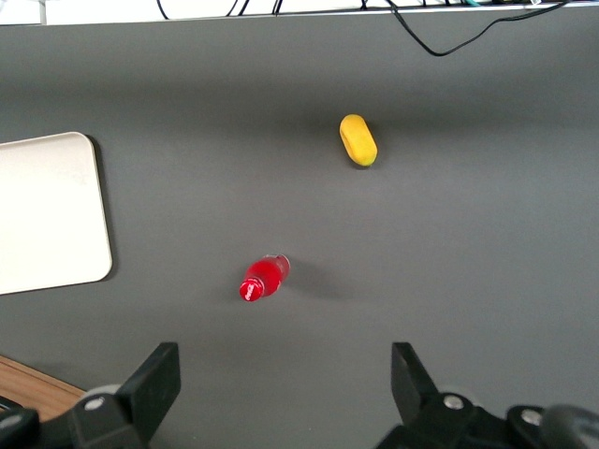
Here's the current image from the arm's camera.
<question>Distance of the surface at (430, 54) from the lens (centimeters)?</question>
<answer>61.2</answer>
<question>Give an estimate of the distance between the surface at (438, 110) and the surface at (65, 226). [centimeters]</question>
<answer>67.8</answer>
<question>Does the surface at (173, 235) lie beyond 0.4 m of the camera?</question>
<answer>yes</answer>
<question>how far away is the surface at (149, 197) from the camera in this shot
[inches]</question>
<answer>25.9</answer>
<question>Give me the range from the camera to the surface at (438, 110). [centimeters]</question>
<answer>61.4</answer>
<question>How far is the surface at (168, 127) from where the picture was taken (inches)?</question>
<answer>25.7</answer>
